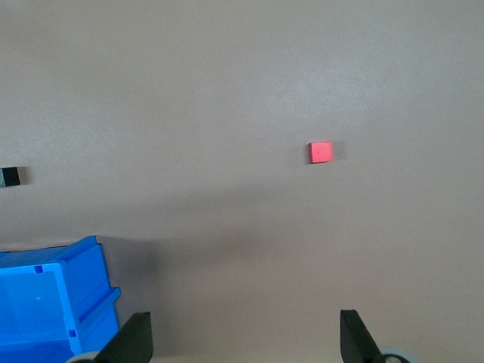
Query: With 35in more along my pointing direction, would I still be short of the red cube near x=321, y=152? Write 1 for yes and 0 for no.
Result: 0
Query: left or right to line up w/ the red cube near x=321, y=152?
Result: right
